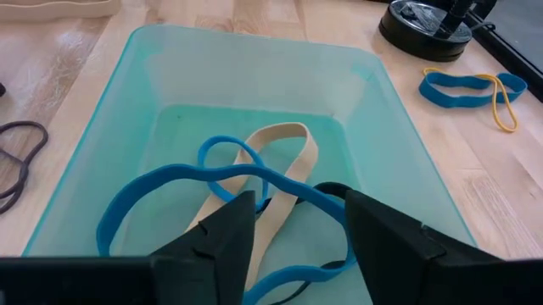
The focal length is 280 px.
The gap between the jaw tips and the black strap at (x=13, y=191) is about 0.185m.
